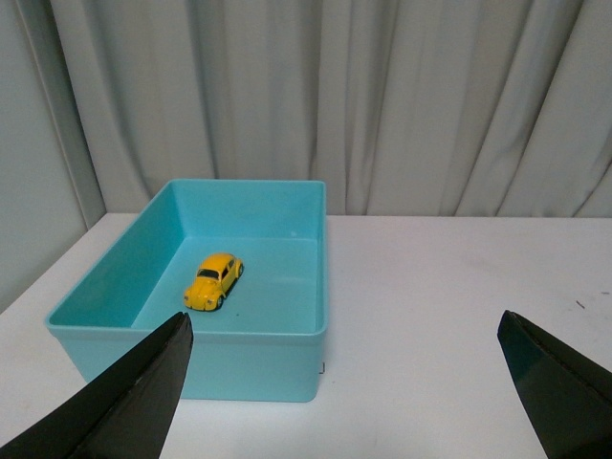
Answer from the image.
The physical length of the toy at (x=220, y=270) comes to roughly 8 cm.
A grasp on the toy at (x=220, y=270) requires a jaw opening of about 5 cm.
